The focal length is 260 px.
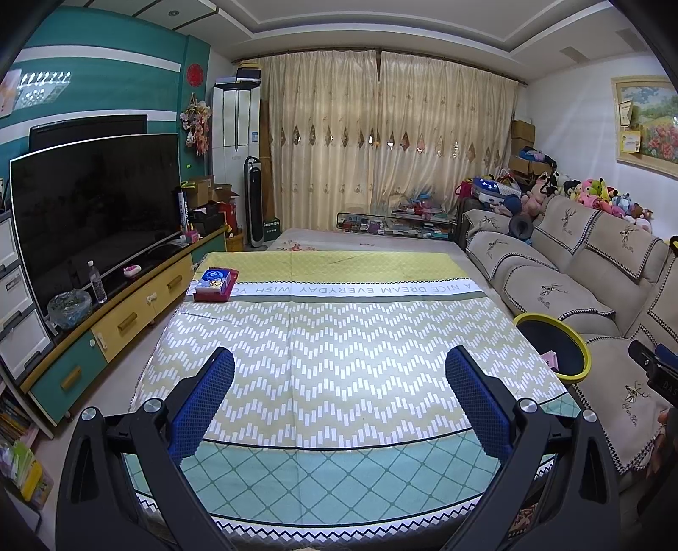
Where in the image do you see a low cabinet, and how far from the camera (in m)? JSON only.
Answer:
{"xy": [127, 314], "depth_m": 1.144}

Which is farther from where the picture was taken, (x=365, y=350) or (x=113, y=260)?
(x=113, y=260)

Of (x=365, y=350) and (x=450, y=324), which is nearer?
(x=365, y=350)

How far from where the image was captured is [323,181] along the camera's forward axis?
9.430ft

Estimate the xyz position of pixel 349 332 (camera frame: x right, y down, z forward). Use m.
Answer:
(0.019, 0.080, 0.392)

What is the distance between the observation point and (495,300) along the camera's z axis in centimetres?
147.5

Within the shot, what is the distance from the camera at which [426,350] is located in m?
0.356

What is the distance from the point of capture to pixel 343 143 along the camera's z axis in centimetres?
268.0

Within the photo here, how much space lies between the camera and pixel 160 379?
27.1 cm

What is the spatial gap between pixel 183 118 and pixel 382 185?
2.305 meters

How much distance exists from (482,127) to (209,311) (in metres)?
3.208

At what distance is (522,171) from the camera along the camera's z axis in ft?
6.576

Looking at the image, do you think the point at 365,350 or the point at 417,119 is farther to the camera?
the point at 417,119

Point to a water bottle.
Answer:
(96,282)

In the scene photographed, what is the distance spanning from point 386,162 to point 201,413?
10.073 ft

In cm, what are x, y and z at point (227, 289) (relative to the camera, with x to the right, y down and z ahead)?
(-21.2, 2.0, 47.6)

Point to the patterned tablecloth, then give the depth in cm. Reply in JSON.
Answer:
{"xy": [339, 339], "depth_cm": 37.5}

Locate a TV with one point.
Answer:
(93, 208)

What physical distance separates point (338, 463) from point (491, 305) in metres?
0.422

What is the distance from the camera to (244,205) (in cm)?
249.8

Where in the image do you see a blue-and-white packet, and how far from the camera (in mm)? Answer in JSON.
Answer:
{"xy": [215, 284], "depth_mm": 447}

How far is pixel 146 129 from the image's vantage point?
1335 mm
